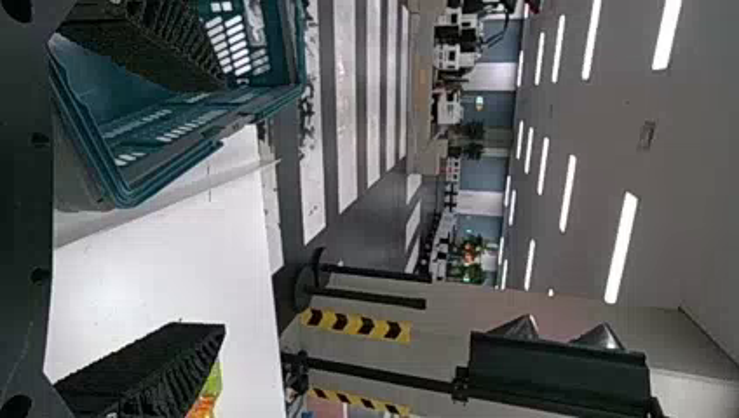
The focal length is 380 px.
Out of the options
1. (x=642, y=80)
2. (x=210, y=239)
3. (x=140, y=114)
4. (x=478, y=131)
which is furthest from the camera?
(x=478, y=131)

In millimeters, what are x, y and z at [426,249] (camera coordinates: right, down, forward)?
(1473, 1115, 9887)

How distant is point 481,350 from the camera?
1.707 meters

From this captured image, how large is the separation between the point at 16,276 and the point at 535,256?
8.886 m

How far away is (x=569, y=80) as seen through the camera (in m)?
6.573

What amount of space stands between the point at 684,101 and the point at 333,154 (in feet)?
9.217

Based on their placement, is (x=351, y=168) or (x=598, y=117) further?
(x=598, y=117)

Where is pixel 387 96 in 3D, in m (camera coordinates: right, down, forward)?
(0.233, -1.428, 4.868)

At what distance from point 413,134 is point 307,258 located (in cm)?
447.7

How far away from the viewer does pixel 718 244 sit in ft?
7.947

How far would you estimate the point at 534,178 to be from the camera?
906.4cm

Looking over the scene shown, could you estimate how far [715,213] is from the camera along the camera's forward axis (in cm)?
248.5

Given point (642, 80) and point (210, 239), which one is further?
point (642, 80)

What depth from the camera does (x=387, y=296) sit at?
251.9cm

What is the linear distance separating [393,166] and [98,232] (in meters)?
5.276

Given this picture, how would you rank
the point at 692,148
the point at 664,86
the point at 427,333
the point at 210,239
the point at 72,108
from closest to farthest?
the point at 72,108
the point at 210,239
the point at 427,333
the point at 692,148
the point at 664,86

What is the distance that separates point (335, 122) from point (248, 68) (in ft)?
8.945

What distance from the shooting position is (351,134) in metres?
3.570

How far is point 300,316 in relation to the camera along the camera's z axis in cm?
273.4

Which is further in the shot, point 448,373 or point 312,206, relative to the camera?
point 312,206

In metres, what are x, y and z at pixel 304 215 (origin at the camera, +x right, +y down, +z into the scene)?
(-0.463, 0.055, 2.676)

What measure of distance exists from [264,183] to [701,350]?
2.833m

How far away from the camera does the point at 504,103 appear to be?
1372.6 cm
